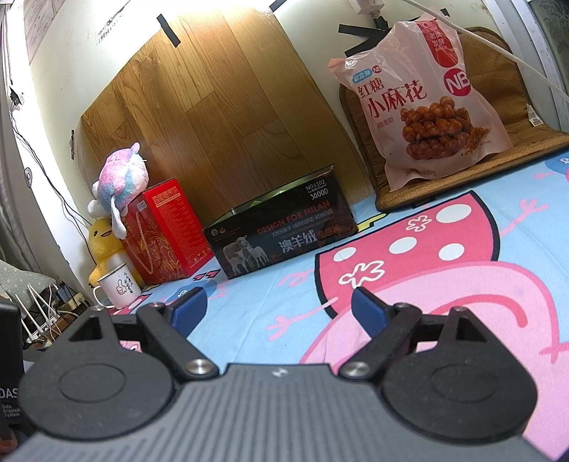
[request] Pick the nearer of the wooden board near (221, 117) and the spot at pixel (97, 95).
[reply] the wooden board near (221, 117)
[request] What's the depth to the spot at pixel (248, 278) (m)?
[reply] 0.349 m from the camera.
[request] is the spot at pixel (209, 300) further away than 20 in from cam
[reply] nope
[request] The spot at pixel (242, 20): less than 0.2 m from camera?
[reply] nope
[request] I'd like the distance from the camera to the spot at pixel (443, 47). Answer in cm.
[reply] Depth: 25.2 cm.
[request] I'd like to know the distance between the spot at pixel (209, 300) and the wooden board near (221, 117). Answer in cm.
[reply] approx 34.0 cm
